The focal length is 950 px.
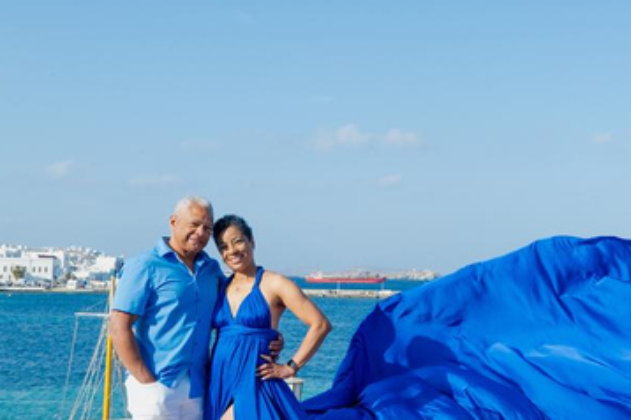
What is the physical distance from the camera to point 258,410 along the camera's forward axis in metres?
3.95

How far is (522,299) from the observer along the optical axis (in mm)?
5176

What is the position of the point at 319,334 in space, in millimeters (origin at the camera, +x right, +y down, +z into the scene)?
(23, 560, 4276)

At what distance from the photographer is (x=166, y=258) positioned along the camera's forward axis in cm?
409

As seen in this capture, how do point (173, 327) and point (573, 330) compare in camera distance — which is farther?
point (573, 330)

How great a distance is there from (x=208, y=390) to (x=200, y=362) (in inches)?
5.7

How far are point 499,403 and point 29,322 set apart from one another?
6369 centimetres

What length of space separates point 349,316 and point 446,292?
244 feet

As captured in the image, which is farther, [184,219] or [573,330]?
[573,330]

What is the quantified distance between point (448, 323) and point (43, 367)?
31.9 metres

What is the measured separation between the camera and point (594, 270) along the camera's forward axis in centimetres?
526

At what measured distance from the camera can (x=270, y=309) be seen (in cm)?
420

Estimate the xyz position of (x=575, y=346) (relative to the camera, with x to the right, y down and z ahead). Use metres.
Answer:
(1.35, 0.71, 4.83)

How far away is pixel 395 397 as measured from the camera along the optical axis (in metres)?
4.60

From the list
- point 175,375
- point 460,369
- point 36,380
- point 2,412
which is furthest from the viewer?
point 36,380

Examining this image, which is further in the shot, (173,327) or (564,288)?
(564,288)

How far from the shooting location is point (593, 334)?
4.85m

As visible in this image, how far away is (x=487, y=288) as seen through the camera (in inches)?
208

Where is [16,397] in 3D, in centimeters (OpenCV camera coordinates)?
(-804, 511, 2668)

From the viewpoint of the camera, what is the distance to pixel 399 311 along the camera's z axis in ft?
17.2

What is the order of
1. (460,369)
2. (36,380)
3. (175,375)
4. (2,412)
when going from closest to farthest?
1. (175,375)
2. (460,369)
3. (2,412)
4. (36,380)

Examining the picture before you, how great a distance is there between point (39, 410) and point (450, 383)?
2192cm

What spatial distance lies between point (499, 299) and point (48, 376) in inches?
1137
